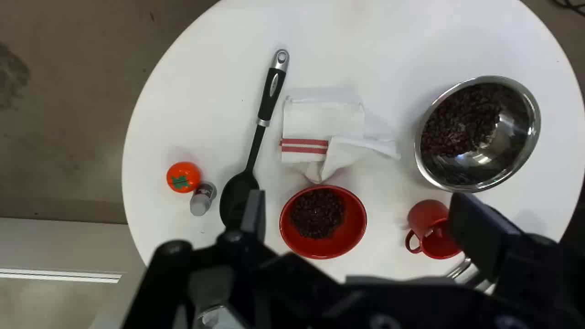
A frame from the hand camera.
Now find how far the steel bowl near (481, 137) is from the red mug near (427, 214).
around 159 millimetres
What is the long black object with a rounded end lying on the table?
It is a black spoon.
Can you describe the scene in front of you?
You are looking down at a white table with rounded edges. On it are a metal bowl and a red bowl that both hold dark bits, along with a red mug, a black spoon, a folded white cloth, a tomato and a small grey shaker. Dark gripper parts cover some of the bottom of the view.
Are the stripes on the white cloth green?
No, they're red.
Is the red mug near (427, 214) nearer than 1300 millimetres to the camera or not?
yep
